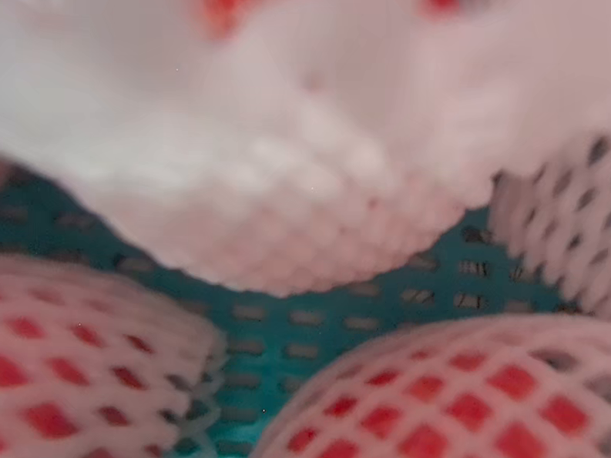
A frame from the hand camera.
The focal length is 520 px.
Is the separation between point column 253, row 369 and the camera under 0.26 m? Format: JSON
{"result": true}

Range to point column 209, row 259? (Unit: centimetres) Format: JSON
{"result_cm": 10}

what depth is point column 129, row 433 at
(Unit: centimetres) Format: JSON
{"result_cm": 11}

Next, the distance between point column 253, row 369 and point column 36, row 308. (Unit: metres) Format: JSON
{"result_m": 0.06}

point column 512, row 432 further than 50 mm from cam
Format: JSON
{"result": true}

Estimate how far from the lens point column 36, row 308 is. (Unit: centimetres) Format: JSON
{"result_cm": 11}

